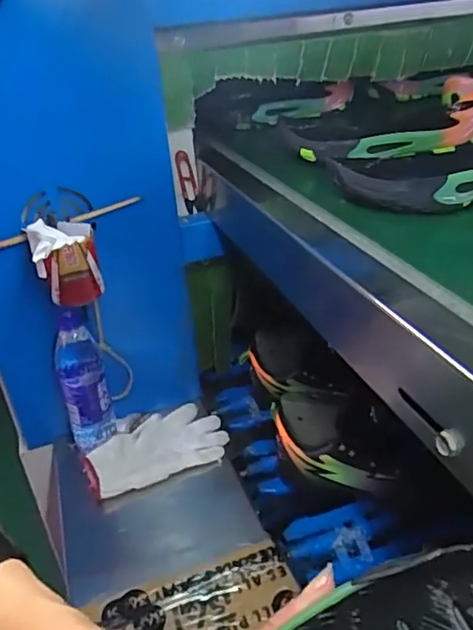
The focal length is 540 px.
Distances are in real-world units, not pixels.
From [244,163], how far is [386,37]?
270 millimetres

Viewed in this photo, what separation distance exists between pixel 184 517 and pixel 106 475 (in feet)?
0.39

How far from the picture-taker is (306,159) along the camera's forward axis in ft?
2.18

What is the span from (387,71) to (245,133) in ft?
0.74

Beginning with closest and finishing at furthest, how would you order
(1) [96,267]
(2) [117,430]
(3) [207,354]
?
(1) [96,267], (2) [117,430], (3) [207,354]

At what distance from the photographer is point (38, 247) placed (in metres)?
0.62

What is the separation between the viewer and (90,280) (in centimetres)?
66.1

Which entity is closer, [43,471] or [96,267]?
[96,267]

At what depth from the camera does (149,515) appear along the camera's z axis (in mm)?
735

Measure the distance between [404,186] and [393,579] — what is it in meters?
0.38

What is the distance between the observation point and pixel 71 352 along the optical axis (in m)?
0.75

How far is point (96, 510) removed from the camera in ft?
2.42

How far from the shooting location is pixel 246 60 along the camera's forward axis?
0.69 metres

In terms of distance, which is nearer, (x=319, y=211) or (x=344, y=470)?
(x=319, y=211)

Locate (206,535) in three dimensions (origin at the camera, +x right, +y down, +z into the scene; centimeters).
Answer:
(-3.9, 28.5, 72.4)

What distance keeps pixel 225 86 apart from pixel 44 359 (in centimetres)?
55.1

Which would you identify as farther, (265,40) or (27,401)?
(27,401)

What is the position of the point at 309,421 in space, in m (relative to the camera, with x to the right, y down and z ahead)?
(0.096, 0.138, 0.726)

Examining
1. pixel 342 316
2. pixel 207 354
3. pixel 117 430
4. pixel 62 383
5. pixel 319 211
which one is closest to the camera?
pixel 342 316

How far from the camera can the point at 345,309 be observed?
44.2 cm

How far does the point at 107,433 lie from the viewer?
82.4 cm

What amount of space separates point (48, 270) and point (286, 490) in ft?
1.45

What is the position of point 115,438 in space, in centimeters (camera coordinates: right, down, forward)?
(-17.4, 17.6, 78.7)
